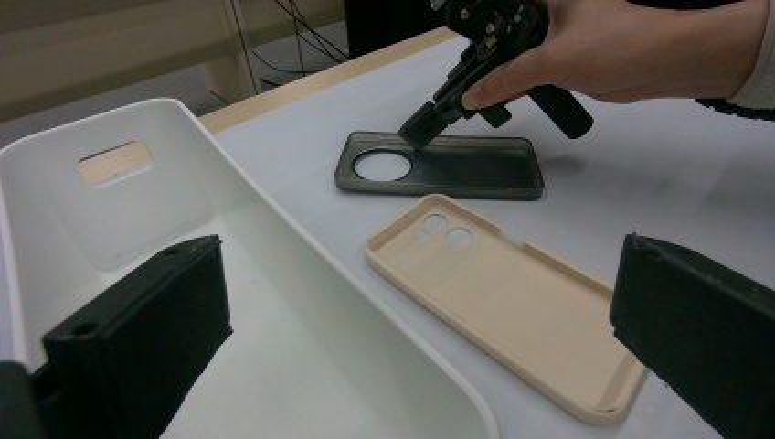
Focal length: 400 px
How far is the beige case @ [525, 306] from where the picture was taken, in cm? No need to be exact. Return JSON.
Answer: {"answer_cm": 24}
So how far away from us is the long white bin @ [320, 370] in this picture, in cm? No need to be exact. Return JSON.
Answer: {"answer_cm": 21}
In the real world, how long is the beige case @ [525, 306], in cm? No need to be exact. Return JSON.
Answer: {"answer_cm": 17}
